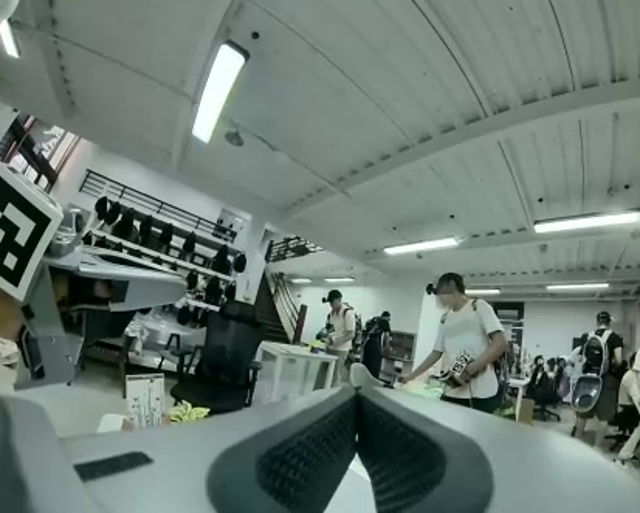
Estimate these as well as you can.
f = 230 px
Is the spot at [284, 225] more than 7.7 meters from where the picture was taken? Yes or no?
no
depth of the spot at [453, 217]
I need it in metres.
approx. 3.01 meters
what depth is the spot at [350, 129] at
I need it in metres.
approx. 2.15 meters
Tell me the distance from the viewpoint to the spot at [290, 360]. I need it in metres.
approx. 2.59 meters
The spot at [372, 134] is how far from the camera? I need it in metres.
approx. 2.12 meters
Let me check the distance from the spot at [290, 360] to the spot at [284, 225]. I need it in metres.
approx. 2.43 meters
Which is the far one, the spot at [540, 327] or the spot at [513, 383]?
the spot at [540, 327]
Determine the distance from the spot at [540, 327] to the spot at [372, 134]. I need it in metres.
approx. 4.98 meters
